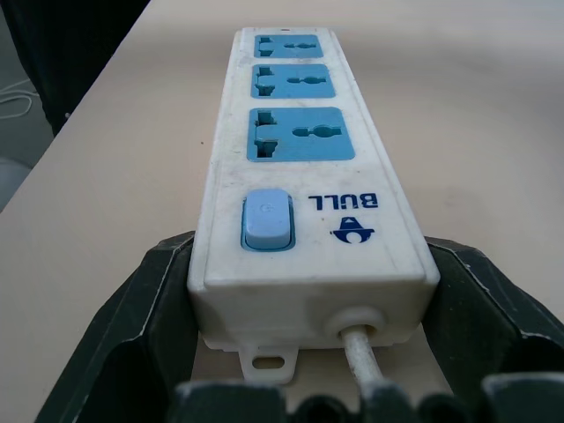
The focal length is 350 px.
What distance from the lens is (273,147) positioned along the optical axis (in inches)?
4.17

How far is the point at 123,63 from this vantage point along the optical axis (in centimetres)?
21.4

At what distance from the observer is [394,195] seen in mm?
88

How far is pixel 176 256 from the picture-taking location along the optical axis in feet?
0.25

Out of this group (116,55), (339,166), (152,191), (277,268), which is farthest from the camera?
(116,55)

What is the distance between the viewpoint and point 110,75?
202 mm

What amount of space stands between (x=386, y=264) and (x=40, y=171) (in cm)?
13.9

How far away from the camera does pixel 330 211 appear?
84 millimetres

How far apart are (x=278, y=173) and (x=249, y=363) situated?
0.05m

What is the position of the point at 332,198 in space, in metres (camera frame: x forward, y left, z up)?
(0.087, -0.014, 0.003)

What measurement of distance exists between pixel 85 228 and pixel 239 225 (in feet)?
0.22

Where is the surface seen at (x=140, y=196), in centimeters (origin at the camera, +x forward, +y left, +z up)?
(13.1, 5.2, 0.6)

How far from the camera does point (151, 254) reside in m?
0.08

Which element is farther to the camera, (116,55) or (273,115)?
(116,55)

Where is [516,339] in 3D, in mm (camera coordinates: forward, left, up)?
(58, -41, -22)

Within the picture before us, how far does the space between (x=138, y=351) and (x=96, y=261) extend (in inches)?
2.38

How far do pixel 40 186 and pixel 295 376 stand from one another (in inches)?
4.63

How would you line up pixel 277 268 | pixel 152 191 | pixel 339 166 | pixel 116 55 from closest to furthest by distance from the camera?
1. pixel 277 268
2. pixel 339 166
3. pixel 152 191
4. pixel 116 55

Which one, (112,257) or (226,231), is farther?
(112,257)

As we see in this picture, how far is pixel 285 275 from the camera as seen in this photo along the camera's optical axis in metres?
0.07

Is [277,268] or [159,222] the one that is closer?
[277,268]

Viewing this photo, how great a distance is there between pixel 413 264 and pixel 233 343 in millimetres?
45

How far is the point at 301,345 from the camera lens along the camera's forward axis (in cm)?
8.4
